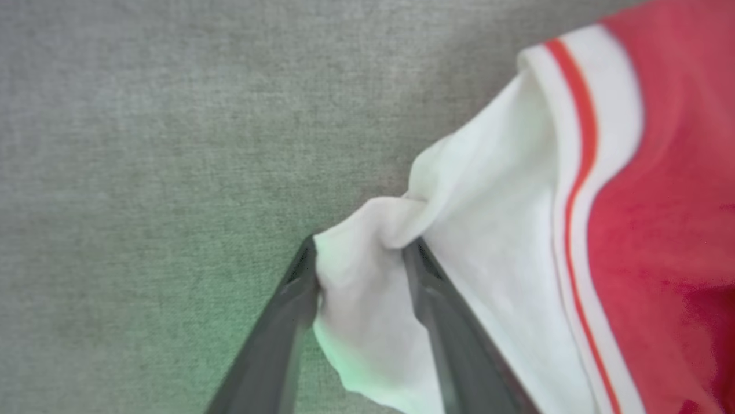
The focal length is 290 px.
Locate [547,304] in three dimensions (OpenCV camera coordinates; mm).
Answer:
(71, 39, 112)

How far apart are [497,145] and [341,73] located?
6.0 cm

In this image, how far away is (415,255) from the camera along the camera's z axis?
0.094 m

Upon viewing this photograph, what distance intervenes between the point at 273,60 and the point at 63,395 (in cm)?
14.0

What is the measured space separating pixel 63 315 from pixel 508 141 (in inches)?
6.57

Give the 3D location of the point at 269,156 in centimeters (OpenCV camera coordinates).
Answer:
(-3.2, -1.7, 9.2)

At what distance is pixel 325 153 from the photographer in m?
0.094

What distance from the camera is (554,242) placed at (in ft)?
0.351

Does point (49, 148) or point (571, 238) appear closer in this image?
point (49, 148)

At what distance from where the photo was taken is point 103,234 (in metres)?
0.090

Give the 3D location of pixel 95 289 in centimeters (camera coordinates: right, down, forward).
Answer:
(-9.2, 2.8, 9.2)

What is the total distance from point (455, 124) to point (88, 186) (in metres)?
0.124

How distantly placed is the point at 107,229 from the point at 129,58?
55 mm

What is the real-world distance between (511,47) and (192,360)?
0.519 feet

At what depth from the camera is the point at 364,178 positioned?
0.319 feet

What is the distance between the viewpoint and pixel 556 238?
10.7cm

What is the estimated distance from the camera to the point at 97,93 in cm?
8.3

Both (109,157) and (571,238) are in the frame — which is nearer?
(109,157)

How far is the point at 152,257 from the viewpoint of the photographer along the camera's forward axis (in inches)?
3.65

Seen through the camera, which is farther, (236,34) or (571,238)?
(571,238)

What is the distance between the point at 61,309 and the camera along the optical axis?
0.091 meters
